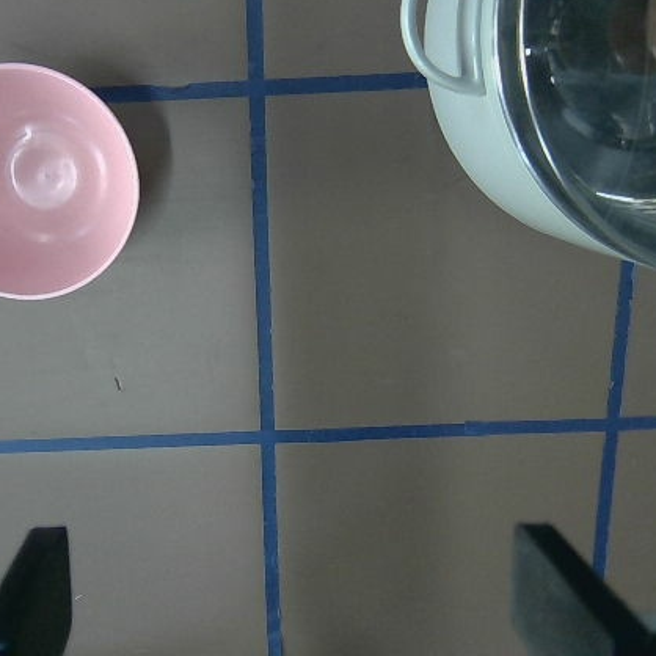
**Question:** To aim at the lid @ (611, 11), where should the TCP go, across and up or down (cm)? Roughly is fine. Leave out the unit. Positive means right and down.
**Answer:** 19, -18

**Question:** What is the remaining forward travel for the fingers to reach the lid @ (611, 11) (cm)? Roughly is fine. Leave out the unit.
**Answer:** 24

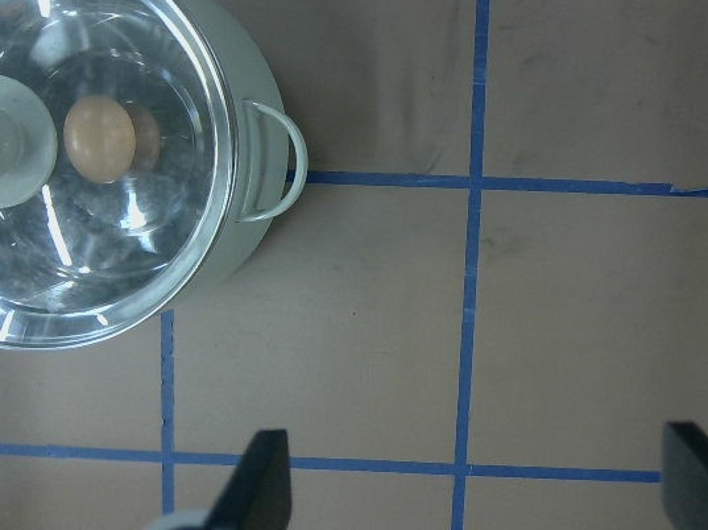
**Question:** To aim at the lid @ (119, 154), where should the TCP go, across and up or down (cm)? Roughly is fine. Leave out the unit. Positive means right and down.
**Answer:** -22, -7

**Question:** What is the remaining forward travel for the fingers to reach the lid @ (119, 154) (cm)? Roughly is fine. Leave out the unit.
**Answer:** 25

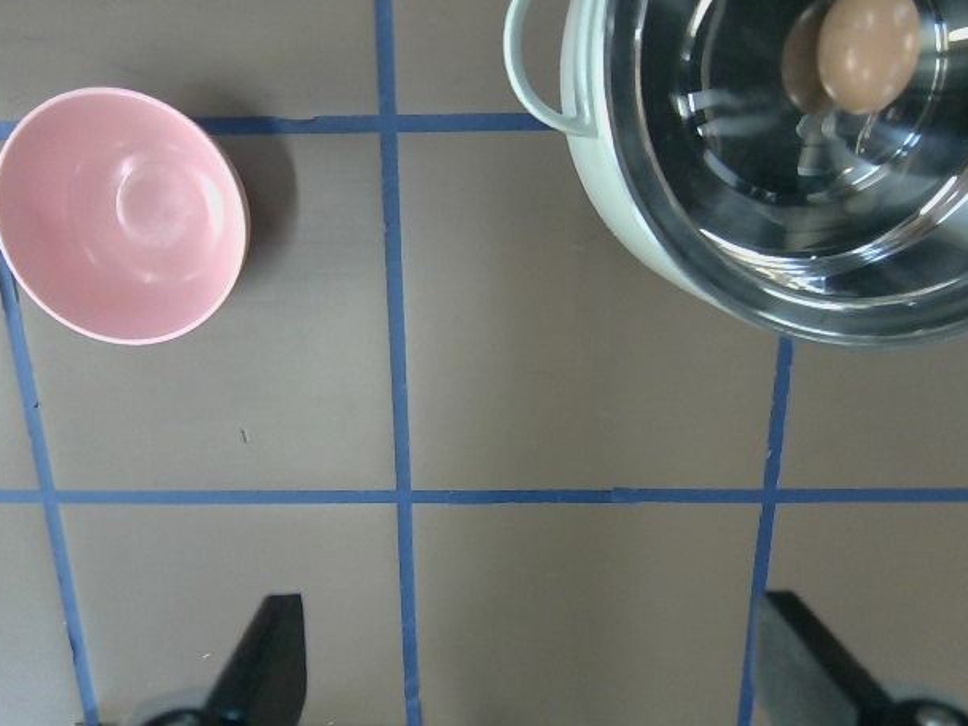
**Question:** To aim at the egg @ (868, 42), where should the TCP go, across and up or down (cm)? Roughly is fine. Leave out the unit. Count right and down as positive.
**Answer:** 17, -18

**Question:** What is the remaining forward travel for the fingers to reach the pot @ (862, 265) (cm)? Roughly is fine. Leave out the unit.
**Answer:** 20

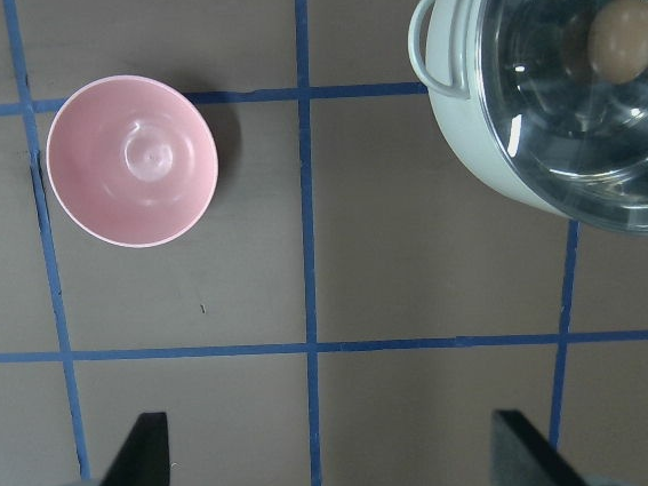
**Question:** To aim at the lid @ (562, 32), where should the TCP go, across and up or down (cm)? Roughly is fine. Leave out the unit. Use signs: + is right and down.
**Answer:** 19, -18

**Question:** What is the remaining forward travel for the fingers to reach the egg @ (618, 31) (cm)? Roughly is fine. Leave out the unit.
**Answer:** 22

